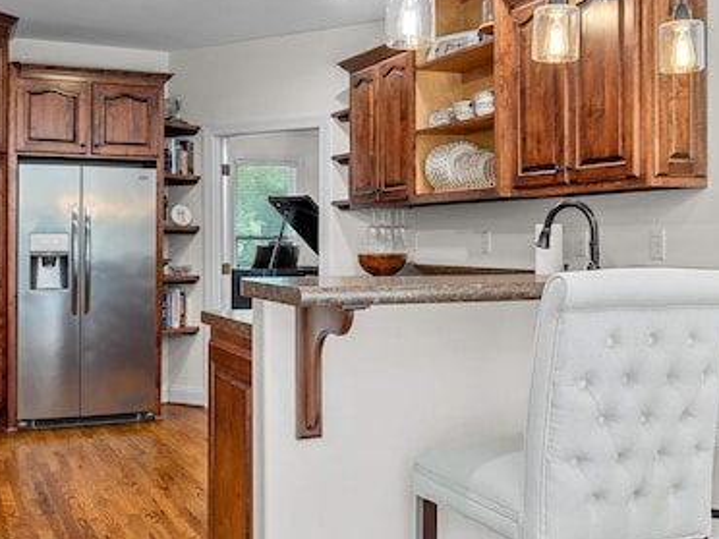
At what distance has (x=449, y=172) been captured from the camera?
4478mm

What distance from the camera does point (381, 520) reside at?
211 centimetres

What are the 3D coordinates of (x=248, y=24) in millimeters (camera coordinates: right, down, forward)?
(-708, -1559, 5594)

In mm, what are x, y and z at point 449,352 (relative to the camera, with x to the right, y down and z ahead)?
(218, 203, 2188)

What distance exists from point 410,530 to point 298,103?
4.22 metres

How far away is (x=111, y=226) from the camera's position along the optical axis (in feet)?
18.6

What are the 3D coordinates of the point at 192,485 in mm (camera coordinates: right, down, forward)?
(-805, 1040, 4230)

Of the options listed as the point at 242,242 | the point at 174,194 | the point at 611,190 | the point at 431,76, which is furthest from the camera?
the point at 242,242

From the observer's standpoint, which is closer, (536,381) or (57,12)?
(536,381)

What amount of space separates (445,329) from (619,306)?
0.62 meters

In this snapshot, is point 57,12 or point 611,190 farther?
point 57,12

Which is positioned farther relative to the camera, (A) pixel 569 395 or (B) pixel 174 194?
(B) pixel 174 194

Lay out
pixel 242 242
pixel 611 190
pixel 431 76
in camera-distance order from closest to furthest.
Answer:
pixel 611 190 → pixel 431 76 → pixel 242 242

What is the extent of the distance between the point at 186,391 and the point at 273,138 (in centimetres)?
280

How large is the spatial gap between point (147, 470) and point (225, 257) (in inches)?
81.5

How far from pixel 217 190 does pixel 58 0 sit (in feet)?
5.65

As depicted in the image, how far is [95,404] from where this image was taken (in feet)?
18.5

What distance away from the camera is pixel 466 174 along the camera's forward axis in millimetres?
4357

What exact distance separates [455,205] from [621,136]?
1698mm

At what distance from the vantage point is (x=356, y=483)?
2.09m

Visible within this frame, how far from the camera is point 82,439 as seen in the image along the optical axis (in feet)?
17.2

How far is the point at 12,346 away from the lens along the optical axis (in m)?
5.44

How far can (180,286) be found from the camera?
20.6 feet
